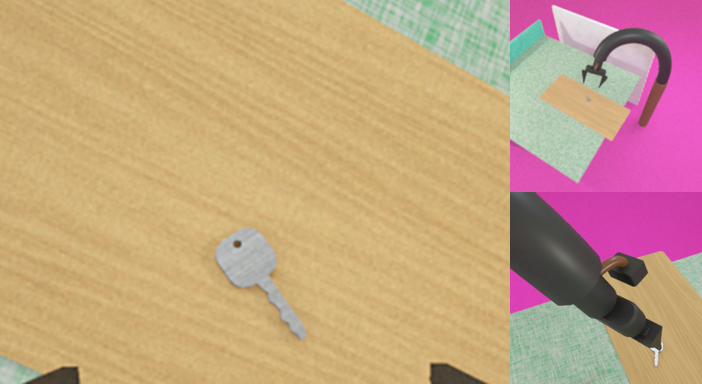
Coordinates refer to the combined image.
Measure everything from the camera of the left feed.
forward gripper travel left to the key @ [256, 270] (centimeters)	9
